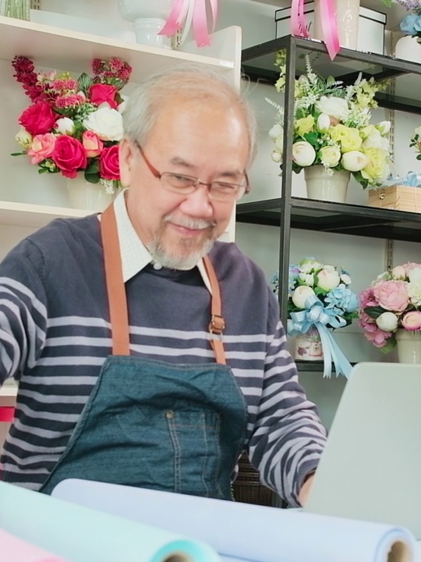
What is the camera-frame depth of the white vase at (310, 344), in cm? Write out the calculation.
Edge pixels: (311, 328), (311, 361)
Actual size parallel to the image plane: about 9.6 cm
Size in the image = 361 - 328 = 33 px
Focal length: about 1040 px
Depth = focal length * actual size / size in the image = 1040 * 9.6 / 33 = 302.5 cm
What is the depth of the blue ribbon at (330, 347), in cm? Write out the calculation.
Edge pixels: (302, 302), (351, 368)
Actual size parallel to the image plane: about 24.0 cm
Size in the image = sqrt((351 - 302)^2 + (368 - 302)^2) = 82 px
Depth = focal length * actual size / size in the image = 1040 * 24.0 / 82 = 304.4 cm
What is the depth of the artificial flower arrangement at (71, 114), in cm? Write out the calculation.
Edge pixels: (112, 57), (112, 189)
Actual size parallel to the image plane: about 32.5 cm
Size in the image = 189 - 57 = 132 px
Depth = focal length * actual size / size in the image = 1040 * 32.5 / 132 = 256.1 cm
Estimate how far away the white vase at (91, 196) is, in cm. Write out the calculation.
Edge pixels: (66, 181), (113, 197)
Actual size parallel to the image plane: about 12.6 cm
Size in the image = sqrt((113 - 66)^2 + (197 - 181)^2) = 50 px
Depth = focal length * actual size / size in the image = 1040 * 12.6 / 50 = 262.1 cm
